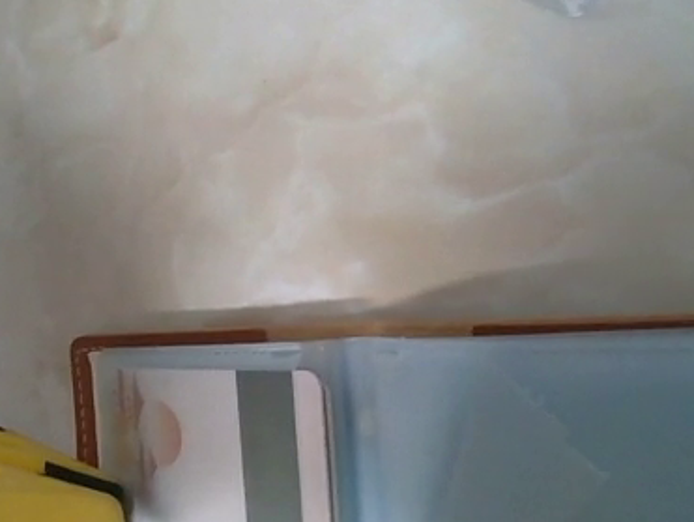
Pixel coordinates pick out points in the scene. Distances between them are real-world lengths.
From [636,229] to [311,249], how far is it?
5.3 centimetres

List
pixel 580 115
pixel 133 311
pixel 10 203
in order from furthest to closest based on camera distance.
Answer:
1. pixel 10 203
2. pixel 133 311
3. pixel 580 115

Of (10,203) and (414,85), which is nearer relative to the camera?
(414,85)

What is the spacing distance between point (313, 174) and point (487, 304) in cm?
3.7

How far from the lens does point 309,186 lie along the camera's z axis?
0.412 ft

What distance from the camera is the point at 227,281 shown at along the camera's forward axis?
0.452 ft

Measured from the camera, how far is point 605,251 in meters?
0.097

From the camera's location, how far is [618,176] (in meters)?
0.096

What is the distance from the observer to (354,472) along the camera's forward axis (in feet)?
0.377

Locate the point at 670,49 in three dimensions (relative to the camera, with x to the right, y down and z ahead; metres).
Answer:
(0.039, -0.025, 0.093)

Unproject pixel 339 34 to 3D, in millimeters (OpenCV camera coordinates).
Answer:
(-1, -36, 121)

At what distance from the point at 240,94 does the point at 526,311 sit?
0.065 metres

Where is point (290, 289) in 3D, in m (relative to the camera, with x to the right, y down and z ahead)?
(-0.010, 0.005, 0.129)

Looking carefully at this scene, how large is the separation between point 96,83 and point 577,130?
10.4 centimetres

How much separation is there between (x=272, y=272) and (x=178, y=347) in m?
0.029

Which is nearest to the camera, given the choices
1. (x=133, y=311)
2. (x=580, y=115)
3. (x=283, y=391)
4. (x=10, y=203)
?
(x=580, y=115)

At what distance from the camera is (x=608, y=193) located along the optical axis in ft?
0.318

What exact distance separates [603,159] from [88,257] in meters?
0.112

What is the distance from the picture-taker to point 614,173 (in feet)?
0.317

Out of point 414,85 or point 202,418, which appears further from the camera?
point 202,418

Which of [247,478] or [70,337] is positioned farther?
[70,337]

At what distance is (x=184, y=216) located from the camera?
14.4 cm

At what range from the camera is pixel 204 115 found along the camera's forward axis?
139 mm
